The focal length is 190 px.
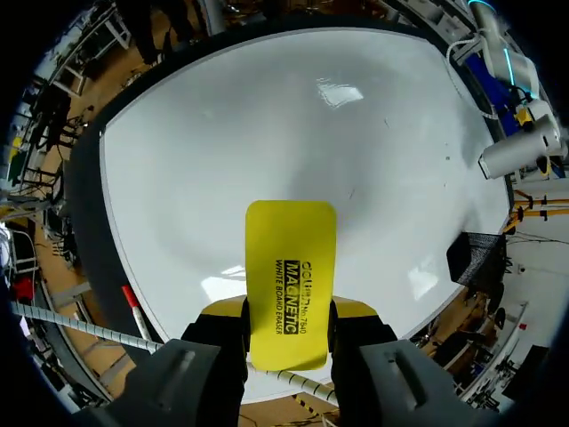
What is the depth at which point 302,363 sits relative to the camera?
84mm

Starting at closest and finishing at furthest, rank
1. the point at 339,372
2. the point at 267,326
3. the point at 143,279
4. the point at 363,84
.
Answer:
the point at 339,372
the point at 267,326
the point at 143,279
the point at 363,84

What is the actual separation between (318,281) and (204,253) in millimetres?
169

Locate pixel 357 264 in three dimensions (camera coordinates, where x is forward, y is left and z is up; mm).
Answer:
(220, -86, -59)

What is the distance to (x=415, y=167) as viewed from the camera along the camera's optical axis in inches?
8.91

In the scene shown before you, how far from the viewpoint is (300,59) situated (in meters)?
0.216

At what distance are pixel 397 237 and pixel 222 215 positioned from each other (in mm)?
228

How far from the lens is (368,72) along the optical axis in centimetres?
22.3

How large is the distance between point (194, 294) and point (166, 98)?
29.7 cm

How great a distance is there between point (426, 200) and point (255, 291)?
271 millimetres

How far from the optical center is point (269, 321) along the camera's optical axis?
0.281 feet

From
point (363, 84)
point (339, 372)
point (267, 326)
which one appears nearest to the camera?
point (339, 372)

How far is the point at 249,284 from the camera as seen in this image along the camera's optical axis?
87 millimetres

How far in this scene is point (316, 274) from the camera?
88mm

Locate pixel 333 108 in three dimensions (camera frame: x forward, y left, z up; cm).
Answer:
(21.9, -6.0, 14.7)

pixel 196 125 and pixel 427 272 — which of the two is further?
pixel 427 272

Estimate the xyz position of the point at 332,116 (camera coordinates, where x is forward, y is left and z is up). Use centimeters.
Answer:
(21.9, -5.7, 13.5)

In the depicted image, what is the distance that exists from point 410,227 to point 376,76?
251mm

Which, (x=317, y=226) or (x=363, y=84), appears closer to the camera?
(x=317, y=226)

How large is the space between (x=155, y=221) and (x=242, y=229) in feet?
0.411

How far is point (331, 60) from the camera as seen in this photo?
0.718 feet

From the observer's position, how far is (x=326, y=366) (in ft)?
0.714

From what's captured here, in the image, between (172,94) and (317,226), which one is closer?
(317,226)
